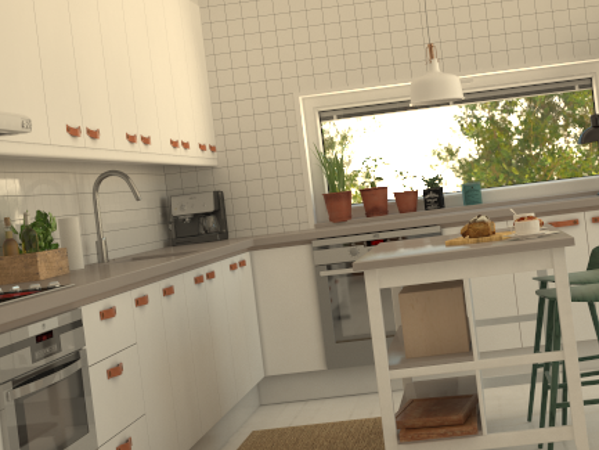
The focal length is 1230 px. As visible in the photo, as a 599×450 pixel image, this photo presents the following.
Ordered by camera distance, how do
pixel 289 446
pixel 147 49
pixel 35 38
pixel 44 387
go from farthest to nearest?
pixel 147 49 > pixel 289 446 > pixel 35 38 > pixel 44 387

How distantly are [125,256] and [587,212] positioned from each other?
96.7 inches

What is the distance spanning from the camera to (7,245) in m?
4.60

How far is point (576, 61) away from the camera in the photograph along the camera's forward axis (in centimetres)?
707

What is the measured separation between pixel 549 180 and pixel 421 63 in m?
1.05

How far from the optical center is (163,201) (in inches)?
289

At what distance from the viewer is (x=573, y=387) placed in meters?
4.33

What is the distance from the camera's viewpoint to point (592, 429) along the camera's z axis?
5122 millimetres

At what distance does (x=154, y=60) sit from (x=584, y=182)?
107 inches

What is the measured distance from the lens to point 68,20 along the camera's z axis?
482 cm

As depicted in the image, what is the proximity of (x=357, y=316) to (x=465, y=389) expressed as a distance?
148 cm

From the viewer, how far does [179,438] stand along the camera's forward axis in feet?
15.9

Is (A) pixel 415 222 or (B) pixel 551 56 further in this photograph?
(B) pixel 551 56

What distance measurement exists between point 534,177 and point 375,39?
127 centimetres

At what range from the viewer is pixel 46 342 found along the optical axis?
3.50 m

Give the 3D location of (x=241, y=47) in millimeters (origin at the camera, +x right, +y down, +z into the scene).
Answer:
(-344, -1057, 7338)

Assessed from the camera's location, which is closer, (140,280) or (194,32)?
(140,280)

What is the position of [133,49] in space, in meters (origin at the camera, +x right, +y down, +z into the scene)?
(-0.76, -0.81, 5.73)

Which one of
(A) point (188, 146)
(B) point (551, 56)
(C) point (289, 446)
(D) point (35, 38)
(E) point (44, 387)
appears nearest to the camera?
(E) point (44, 387)

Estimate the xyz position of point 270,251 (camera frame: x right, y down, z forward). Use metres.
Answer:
(-0.16, 0.14, 6.79)

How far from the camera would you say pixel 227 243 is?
650 cm

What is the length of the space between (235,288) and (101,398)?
93.1 inches
